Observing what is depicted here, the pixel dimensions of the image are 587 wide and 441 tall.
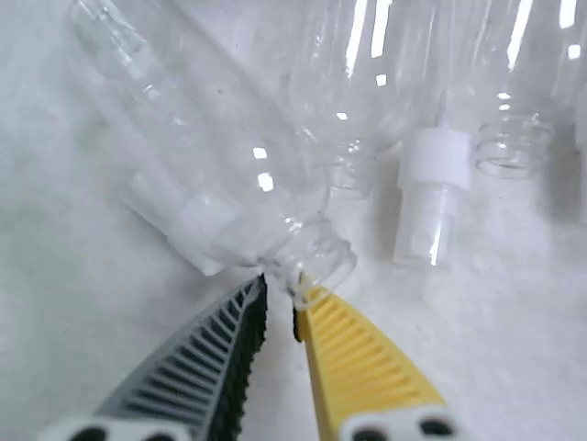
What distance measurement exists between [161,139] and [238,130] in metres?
0.027

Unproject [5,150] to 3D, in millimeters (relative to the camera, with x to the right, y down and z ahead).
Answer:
(-110, -27, 157)

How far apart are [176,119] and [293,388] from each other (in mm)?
99

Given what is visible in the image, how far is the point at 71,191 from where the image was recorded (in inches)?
5.95

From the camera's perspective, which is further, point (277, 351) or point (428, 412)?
point (277, 351)

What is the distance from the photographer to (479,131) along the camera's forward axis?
0.440 feet

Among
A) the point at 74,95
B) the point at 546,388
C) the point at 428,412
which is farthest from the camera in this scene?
the point at 74,95

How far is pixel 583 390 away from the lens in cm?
12.1

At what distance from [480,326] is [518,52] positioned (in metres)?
0.089

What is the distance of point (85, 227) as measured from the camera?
0.149 m

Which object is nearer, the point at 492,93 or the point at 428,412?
the point at 428,412

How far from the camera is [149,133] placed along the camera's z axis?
148 mm

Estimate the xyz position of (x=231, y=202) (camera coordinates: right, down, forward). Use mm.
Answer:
(-21, -6, 135)

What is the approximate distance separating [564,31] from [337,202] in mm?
92

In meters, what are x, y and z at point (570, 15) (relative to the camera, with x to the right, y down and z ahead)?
(0.090, -0.068, 0.134)

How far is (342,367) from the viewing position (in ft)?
0.321

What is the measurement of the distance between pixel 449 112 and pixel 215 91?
0.081 meters

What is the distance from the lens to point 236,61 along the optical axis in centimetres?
15.0

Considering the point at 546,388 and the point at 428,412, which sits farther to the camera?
the point at 546,388

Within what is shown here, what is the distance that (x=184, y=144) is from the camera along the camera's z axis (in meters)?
0.144

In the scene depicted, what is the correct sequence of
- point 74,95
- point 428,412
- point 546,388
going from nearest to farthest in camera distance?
1. point 428,412
2. point 546,388
3. point 74,95

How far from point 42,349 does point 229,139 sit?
98 mm

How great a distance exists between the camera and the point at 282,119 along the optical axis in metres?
0.146
